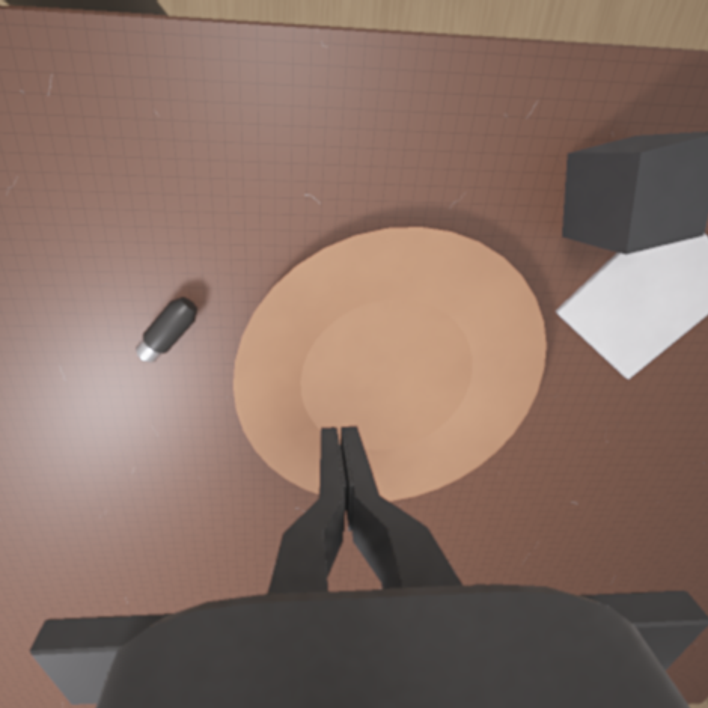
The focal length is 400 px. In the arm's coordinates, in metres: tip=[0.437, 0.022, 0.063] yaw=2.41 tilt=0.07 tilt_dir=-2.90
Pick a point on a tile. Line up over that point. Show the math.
Tile: at (648, 300)
Where the gripper would land: (306, 296)
Offset right in the image ≈ 0.251 m
Offset up in the image ≈ -0.019 m
Image right, in the arm's axes = (cos(yaw), sin(yaw)) = (cos(2.41), sin(2.41)) = (-0.744, 0.668)
Image up, in the arm's axes = (-sin(yaw), cos(yaw)) = (-0.668, -0.744)
Move = offset right × image right + offset up × image up = 0.251 × (-0.744, 0.668) + (-0.019) × (-0.668, -0.744) = (-0.174, 0.182) m
Goal = tip + move = (0.437, 0.022) + (-0.174, 0.182) = (0.263, 0.204) m
Length of the move = √((-0.174)² + 0.182²) = 0.252 m
Lined up before the move (within 0.02 m)? 0.252 ≥ 0.02, so no
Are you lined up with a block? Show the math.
Block: at (642, 190)
Where the gripper would land: (306, 296)
Offset right in the image ≈ 0.172 m
Offset up in the image ≈ 0.062 m
Image right, in the arm's axes = (cos(yaw), sin(yaw)) = (cos(2.41), sin(2.41)) = (-0.744, 0.668)
Image up, in the arm's axes = (-sin(yaw), cos(yaw)) = (-0.668, -0.744)
Move = offset right × image right + offset up × image up = 0.172 × (-0.744, 0.668) + 0.062 × (-0.668, -0.744) = (-0.169, 0.069) m
Goal = tip + move = (0.437, 0.022) + (-0.169, 0.069) = (0.268, 0.091) m
Length of the move = √((-0.169)² + 0.069²) = 0.183 m
Lined up (within 0.02 m)? 0.183 ≥ 0.02, so no
